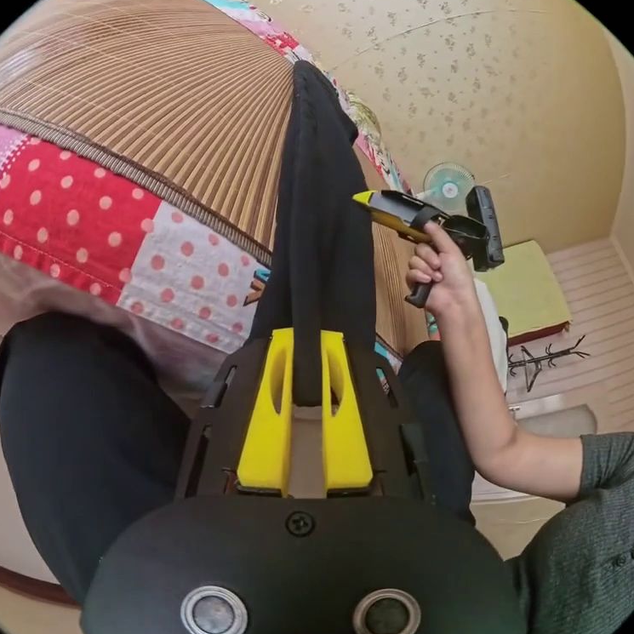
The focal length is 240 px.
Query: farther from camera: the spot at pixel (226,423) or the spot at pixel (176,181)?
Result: the spot at pixel (176,181)
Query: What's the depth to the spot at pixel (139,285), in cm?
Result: 12.7 cm
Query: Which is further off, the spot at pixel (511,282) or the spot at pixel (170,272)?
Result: the spot at pixel (511,282)
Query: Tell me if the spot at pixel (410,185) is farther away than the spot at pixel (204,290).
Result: yep
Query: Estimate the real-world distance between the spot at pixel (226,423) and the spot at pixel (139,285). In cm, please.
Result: 11.4 cm
